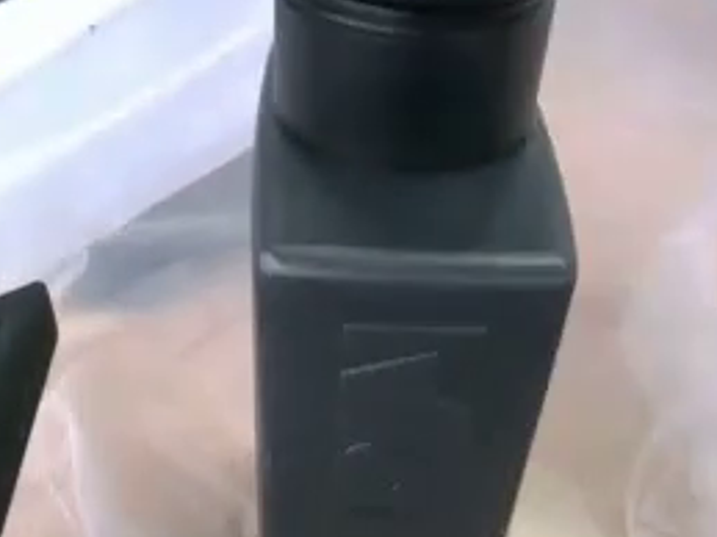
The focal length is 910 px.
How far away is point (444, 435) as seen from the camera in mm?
102

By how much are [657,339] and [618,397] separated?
2.1 centimetres

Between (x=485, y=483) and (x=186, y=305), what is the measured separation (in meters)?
0.120

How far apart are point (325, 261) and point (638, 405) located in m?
0.137

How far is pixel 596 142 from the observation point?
21.9 cm

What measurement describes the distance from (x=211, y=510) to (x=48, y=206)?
0.237ft

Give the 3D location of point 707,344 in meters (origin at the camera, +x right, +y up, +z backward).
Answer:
(0.082, -0.018, -0.214)

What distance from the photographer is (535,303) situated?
9.0 centimetres

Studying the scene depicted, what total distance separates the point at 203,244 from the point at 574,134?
0.302ft

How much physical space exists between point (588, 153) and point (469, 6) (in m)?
0.144

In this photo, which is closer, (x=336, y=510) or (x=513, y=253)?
(x=513, y=253)

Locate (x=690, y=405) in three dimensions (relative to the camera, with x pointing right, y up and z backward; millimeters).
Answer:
(74, -31, -202)

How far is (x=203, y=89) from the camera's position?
5.17 inches

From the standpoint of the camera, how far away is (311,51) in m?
0.094

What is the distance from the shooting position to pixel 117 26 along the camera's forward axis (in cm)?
11.9

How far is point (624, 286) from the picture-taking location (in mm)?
228

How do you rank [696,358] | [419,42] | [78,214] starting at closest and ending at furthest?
[419,42] < [78,214] < [696,358]

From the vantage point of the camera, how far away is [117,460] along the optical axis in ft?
0.588

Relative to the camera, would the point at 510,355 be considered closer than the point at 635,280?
Yes

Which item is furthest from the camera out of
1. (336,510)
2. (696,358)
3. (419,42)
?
(696,358)

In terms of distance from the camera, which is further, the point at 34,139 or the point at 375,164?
the point at 34,139

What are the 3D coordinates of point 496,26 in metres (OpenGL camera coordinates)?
(0.013, 0.023, -0.089)

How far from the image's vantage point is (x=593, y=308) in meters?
0.225
